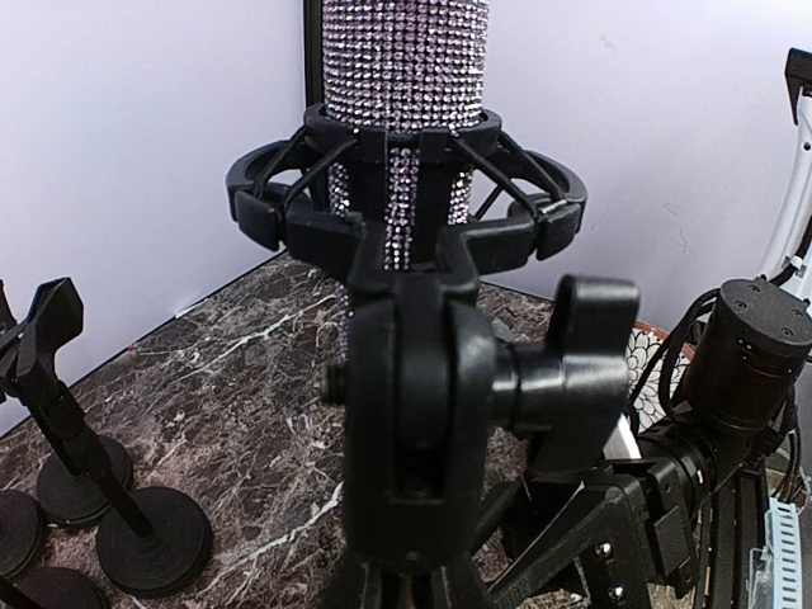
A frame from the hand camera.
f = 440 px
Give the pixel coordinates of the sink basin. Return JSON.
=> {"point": null}
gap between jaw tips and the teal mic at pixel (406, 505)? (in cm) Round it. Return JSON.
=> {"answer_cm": null}
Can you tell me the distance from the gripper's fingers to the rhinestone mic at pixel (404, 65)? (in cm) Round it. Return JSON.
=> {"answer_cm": 11}
